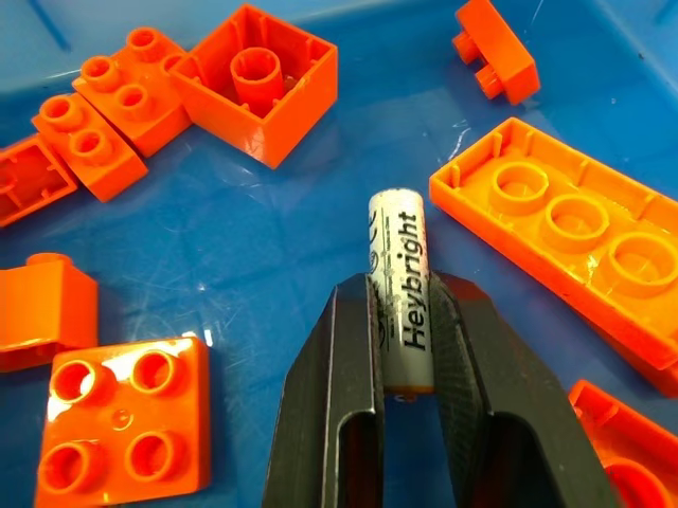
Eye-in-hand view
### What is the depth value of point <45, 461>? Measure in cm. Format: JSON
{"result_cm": 7.8}

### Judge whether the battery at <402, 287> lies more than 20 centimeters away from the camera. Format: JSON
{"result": false}

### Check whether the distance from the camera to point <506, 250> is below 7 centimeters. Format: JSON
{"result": false}

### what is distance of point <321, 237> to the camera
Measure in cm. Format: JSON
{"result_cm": 11.4}

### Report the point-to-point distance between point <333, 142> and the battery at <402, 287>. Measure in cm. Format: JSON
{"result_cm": 5.5}

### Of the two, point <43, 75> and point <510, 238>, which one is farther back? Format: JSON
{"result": "point <43, 75>"}

